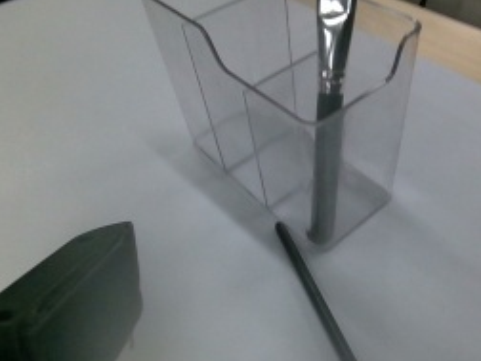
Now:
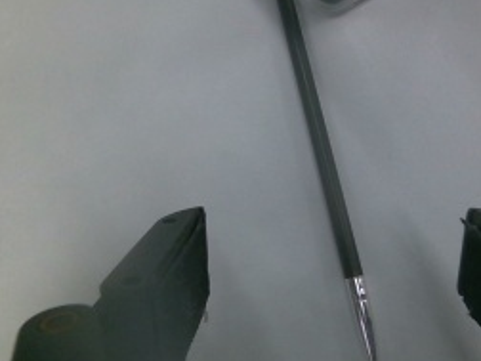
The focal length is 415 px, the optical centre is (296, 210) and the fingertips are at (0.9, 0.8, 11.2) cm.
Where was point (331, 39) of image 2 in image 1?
[326, 266]
